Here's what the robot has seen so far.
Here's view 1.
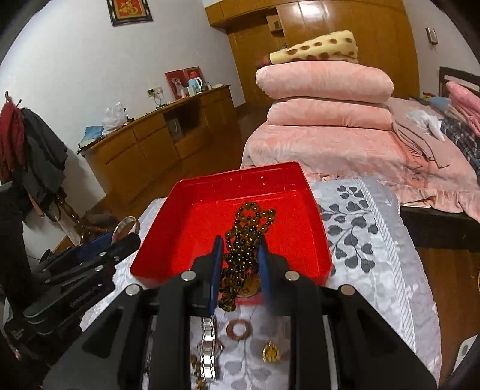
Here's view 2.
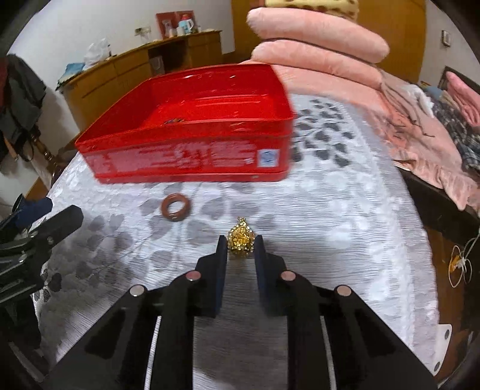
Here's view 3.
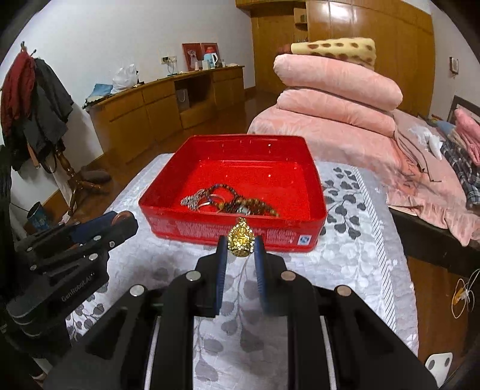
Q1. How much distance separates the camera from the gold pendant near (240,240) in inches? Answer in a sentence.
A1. Relative to the camera, the gold pendant near (240,240) sits at a depth of 5 inches.

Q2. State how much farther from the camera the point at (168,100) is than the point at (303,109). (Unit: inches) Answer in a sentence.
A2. The additional distance from the camera to the point at (168,100), beyond the point at (303,109), is 29 inches.

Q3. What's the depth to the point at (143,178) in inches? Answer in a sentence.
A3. The point at (143,178) is at a depth of 16 inches.

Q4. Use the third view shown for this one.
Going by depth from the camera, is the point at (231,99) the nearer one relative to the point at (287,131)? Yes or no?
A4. no

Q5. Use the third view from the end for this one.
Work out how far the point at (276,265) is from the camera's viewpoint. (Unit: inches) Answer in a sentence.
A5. Measured from the camera, the point at (276,265) is 3 inches away.

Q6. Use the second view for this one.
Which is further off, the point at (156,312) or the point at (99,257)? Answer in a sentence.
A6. Of the point at (156,312) and the point at (99,257), the camera is farther from the point at (99,257).

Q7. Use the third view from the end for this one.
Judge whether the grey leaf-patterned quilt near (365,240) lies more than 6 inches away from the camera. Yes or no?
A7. yes

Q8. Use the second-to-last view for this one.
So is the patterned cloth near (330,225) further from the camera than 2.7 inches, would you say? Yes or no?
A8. yes

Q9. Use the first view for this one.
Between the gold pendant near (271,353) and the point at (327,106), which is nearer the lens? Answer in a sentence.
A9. For the point at (327,106) versus the gold pendant near (271,353), closer to the camera is the gold pendant near (271,353).

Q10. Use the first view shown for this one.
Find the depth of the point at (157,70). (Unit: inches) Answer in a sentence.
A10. The camera depth at the point at (157,70) is 72 inches.

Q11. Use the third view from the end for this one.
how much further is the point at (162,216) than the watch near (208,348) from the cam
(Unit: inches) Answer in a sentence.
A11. Measured from the camera, the point at (162,216) sits behind the watch near (208,348) by 6 inches.

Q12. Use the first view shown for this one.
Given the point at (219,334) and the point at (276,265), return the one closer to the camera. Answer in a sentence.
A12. Comparing how far the point at (219,334) and the point at (276,265) are from the camera, the nearer is the point at (276,265).

